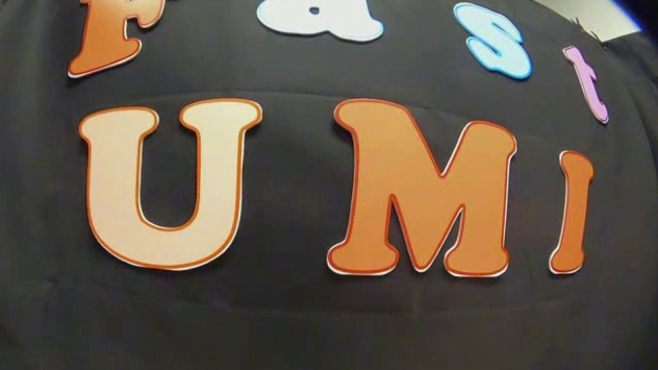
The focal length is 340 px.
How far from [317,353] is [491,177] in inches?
18.97

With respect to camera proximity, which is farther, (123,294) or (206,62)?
(206,62)

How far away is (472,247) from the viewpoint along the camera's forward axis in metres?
0.558

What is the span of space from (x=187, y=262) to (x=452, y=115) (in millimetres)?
564

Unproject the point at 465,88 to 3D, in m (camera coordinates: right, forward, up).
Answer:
(0.288, 0.613, 0.229)

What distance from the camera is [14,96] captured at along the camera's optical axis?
1.466 ft

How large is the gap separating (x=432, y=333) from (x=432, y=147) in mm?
379

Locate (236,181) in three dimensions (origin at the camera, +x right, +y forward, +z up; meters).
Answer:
(-0.146, 0.520, 0.007)

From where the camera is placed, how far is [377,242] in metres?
0.533

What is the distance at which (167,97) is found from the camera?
0.535 meters

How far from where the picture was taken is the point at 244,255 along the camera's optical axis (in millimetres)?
511

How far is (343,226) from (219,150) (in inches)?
9.57

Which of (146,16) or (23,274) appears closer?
(23,274)

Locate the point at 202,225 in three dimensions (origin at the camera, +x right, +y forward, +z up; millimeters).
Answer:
(-204, 507, -72)

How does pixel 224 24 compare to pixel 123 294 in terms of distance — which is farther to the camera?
pixel 224 24

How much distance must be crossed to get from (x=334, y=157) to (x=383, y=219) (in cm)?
13.4

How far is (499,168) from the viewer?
57.8 cm

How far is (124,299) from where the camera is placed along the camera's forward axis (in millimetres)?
473

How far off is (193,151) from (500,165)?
55.5cm

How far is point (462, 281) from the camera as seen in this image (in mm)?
561

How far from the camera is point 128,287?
0.479 meters
